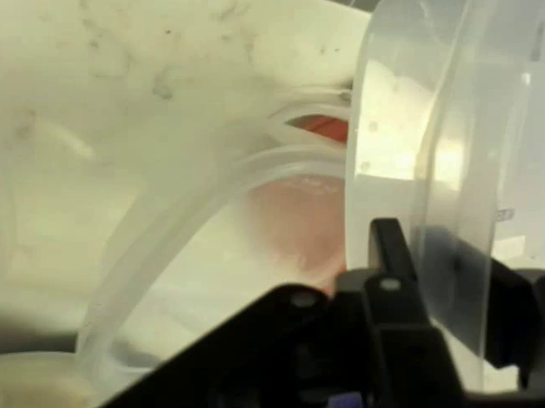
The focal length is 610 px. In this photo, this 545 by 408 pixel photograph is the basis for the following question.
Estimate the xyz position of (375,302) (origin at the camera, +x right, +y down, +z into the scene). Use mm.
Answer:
(21, 20, 120)

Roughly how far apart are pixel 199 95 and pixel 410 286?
232mm

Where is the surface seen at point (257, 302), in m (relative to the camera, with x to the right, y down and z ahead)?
(-0.003, 0.020, 0.121)

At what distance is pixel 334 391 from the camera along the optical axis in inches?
4.86

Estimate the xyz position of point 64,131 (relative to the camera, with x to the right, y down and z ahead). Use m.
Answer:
(-0.107, -0.038, 0.322)

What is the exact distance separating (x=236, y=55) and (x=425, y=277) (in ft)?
0.697

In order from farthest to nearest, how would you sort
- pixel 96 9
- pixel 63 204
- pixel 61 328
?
1. pixel 61 328
2. pixel 63 204
3. pixel 96 9

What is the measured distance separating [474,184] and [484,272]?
19mm

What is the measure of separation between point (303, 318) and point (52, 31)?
0.229m

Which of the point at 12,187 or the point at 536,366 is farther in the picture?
the point at 12,187

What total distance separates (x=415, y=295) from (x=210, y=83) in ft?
0.769

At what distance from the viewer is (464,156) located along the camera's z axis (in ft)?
0.434

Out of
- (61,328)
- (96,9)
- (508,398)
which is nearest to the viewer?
(508,398)

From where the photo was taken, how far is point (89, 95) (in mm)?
315

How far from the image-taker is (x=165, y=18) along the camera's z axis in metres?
0.302

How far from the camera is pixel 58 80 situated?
305 mm

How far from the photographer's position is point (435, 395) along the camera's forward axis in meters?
0.087

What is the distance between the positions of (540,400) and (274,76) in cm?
27.4

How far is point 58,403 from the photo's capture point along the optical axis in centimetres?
31.8

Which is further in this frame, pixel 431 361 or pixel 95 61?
pixel 95 61

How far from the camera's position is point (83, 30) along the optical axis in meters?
0.294

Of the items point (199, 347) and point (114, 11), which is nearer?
point (199, 347)

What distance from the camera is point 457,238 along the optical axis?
13.6 centimetres
